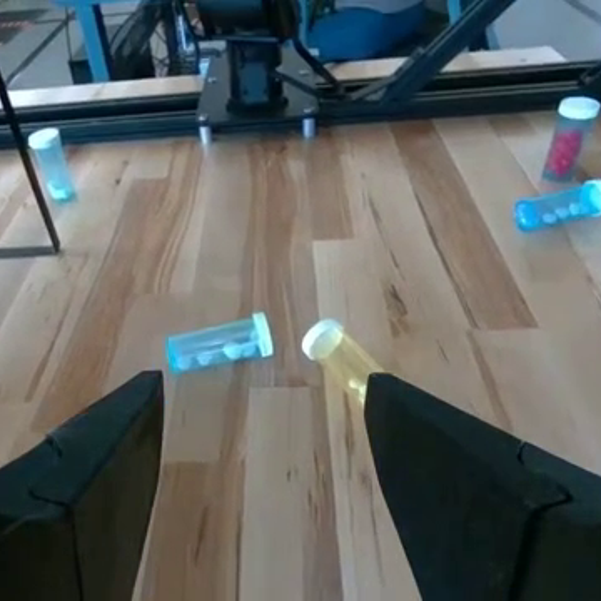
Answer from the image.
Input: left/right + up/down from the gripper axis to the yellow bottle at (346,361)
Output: 0.058m to the right / 0.080m down
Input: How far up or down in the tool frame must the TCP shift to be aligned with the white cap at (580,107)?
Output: 0.058m up
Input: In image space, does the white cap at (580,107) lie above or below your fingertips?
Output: above
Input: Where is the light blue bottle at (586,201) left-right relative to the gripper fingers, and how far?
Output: 0.254m to the right
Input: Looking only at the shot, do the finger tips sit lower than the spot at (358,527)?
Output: no
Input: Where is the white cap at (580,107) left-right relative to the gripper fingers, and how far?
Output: 0.258m to the right
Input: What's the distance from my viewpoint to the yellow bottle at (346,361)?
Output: 0.307m
